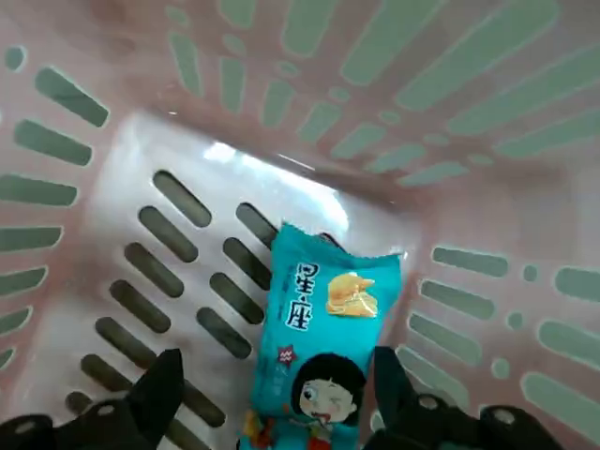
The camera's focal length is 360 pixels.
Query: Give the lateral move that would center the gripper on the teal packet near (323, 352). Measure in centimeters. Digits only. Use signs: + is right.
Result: 2
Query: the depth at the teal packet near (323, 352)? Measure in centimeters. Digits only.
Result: 16
